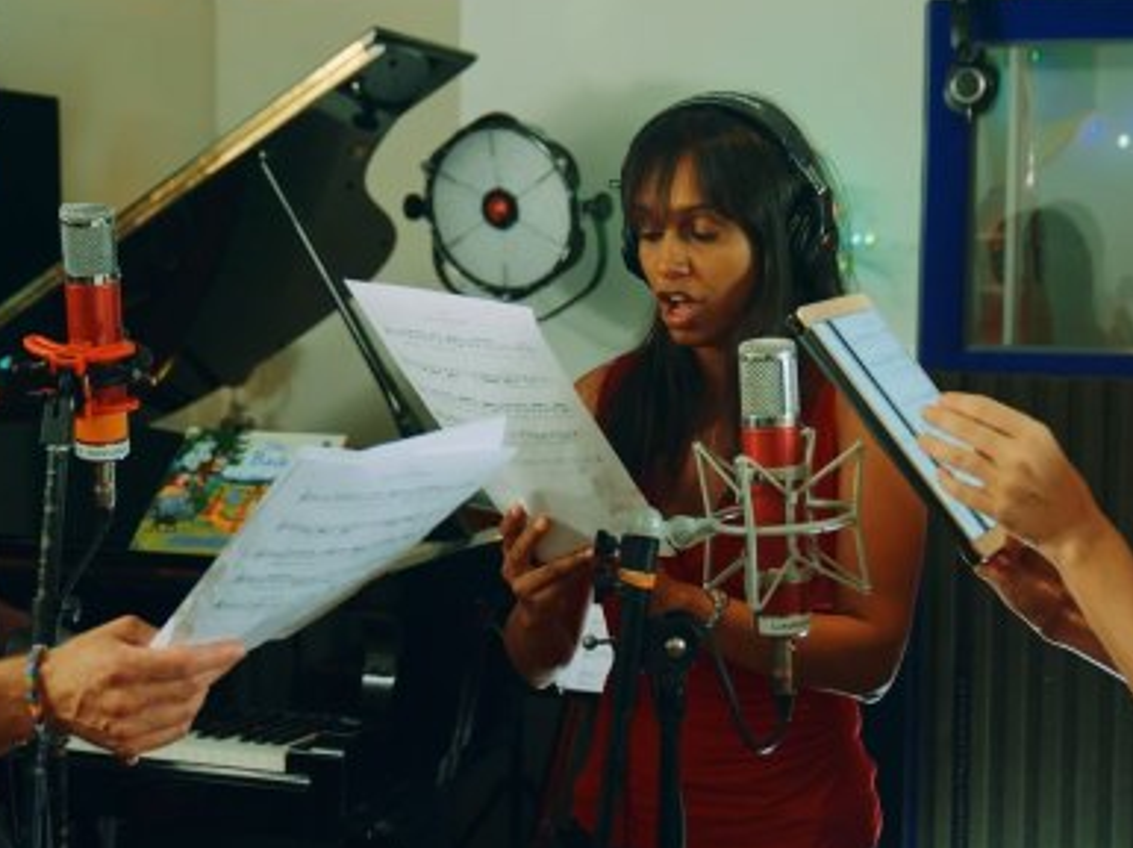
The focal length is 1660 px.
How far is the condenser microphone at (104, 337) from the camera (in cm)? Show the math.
Edge pixels: (92, 202), (110, 509)
Real size parallel to the image plane ≈ 25.4 cm
Apparent size = √((110 − 92)² + (509 − 202)²) = 308 px
Depth = focal length × real size ÷ apparent size = 1660 × 25.4 ÷ 308 = 136.9 cm
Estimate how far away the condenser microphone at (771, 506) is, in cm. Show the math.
Edge pixels: (769, 337), (783, 691)
Real size parallel to the image plane ≈ 28.8 cm
Apparent size = √((783 − 769)² + (691 − 337)²) = 354 px
Depth = focal length × real size ÷ apparent size = 1660 × 28.8 ÷ 354 = 135.1 cm
